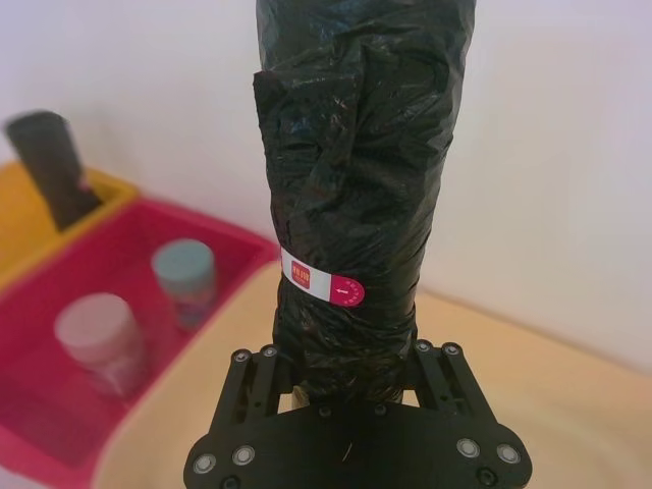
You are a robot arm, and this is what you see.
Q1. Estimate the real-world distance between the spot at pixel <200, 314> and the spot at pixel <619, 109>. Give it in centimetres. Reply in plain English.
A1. The direct distance between the spot at pixel <200, 314> and the spot at pixel <619, 109> works out to 34 cm.

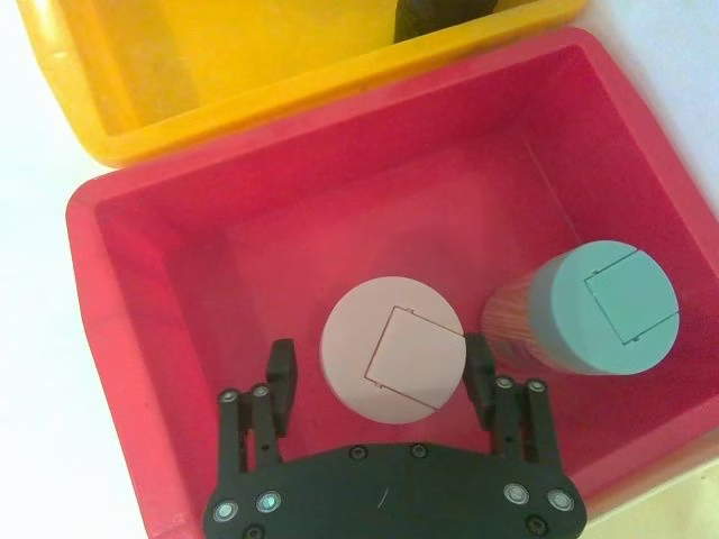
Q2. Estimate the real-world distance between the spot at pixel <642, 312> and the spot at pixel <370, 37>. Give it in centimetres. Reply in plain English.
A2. The direct distance between the spot at pixel <642, 312> and the spot at pixel <370, 37> works out to 21 cm.

